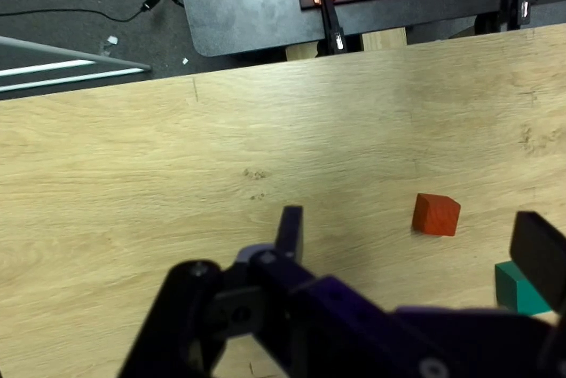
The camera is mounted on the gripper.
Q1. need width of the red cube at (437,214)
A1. roughly 5.2 cm

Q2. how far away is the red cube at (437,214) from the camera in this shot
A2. About 45.8 cm.

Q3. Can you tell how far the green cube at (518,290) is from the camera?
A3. I'd estimate 47.8 cm.

